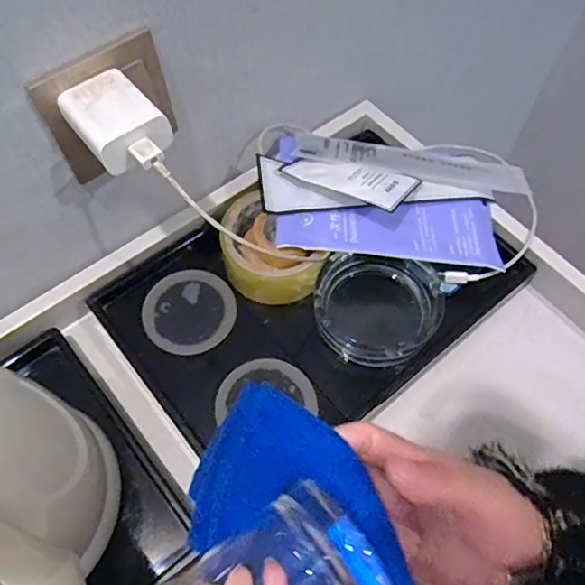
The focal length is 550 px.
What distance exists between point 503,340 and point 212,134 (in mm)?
304

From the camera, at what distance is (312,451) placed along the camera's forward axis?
0.860 ft

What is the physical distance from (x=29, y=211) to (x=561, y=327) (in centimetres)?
44.5

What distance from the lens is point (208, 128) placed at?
446 mm

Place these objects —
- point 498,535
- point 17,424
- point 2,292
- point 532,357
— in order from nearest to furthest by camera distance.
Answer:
point 498,535, point 17,424, point 2,292, point 532,357

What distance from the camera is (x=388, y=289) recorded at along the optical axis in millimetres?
487

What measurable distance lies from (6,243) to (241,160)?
21.0 cm

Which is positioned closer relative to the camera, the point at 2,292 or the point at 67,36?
the point at 67,36

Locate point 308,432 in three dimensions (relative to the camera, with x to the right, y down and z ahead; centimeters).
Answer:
(0.8, 6.8, 26.3)

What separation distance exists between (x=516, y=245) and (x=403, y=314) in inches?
4.68

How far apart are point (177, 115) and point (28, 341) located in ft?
0.711

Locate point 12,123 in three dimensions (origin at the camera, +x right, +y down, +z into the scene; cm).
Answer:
(-17.1, -10.3, 33.3)

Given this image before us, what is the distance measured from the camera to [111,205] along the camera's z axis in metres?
0.434

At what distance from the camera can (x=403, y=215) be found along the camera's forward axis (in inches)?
18.38

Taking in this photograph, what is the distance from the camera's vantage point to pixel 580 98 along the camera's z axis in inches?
31.26

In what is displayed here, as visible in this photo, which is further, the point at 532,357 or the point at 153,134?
the point at 532,357

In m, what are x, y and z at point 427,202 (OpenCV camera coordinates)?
(0.119, -0.079, 0.480)

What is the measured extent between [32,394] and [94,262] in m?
0.154

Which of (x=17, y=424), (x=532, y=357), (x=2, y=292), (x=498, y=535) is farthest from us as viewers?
(x=532, y=357)

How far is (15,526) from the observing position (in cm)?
27.3

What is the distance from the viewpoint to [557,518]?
259mm

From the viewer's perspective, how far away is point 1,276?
410mm

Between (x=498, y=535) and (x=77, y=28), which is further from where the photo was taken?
(x=77, y=28)
